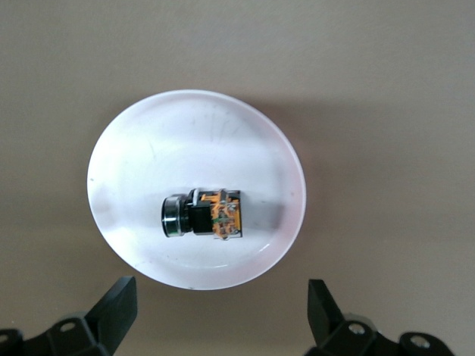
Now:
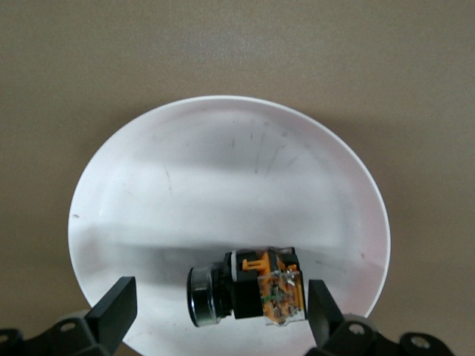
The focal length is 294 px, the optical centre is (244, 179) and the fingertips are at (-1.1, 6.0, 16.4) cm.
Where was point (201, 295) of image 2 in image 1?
[171, 215]
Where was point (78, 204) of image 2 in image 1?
[92, 172]
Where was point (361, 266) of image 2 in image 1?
[292, 200]
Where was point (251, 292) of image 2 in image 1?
[205, 215]
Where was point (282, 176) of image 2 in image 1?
[230, 142]
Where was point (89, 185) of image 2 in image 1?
[98, 159]
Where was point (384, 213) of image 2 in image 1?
[297, 164]
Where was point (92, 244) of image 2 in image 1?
[104, 198]
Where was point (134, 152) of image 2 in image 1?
[127, 133]
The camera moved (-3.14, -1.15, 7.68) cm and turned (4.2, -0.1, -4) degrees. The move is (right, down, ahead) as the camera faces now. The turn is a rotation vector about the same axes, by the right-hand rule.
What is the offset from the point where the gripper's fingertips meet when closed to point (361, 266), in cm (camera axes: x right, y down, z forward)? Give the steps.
Match in image 1: (292, 200)
Lens distortion: small
Without the rotation = (292, 200) rotated by (-4.2, 0.1, 4) degrees = (291, 225)
Shift in x = 291 - 361 = -70 px
Pixels from centre = 291 - 244 = 47 px
Depth = (focal length * move right - pixels from centre * move ahead) / shift = (294 * (-3.14) - 47 * 7.68) / (-70) = (-923.16 - 360.96) / (-70) = -1284.12 / (-70) = 18.3 cm
Right of the camera = (x - centre x) * depth / focal length = (361 - 244) * 18.3 / 294 = 7.3 cm
Down from the camera = (y - centre y) * depth / focal length = (266 - 179) * 18.3 / 294 = 5.4 cm
From the fingertips = (right, down, depth) - fingertips = (7.3, 5.4, 18.3) - (-1.1, 6.0, 16.4) = (8.4, -0.6, 1.9) cm
Would the fingertips close on that exact spot? no
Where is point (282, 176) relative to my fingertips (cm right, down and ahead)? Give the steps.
Match in image 1: (230, 142)
Lens distortion: small
Without the rotation = (230, 142) rotated by (-4.2, 0.1, 4) degrees = (232, 163)
Shift in x = 232 - 282 = -50 px
Pixels from centre = 232 - 244 = -12 px
Depth = (focal length * move right - pixels from centre * move ahead) / shift = (294 * (-3.14) - (-12) * 7.68) / (-50) = (-923.16 - (-92.16)) / (-50) = -831 / (-50) = 16.6 cm
Right of the camera = (x - centre x) * depth / focal length = (282 - 244) * 16.6 / 294 = 2.1 cm
Down from the camera = (y - centre y) * depth / focal length = (176 - 179) * 16.6 / 294 = -0.2 cm
From the fingertips = (right, down, depth) - fingertips = (2.1, -0.2, 16.6) - (-1.1, 6.0, 16.4) = (3.2, -6.2, 0.2) cm
Would the fingertips close on that exact spot? no
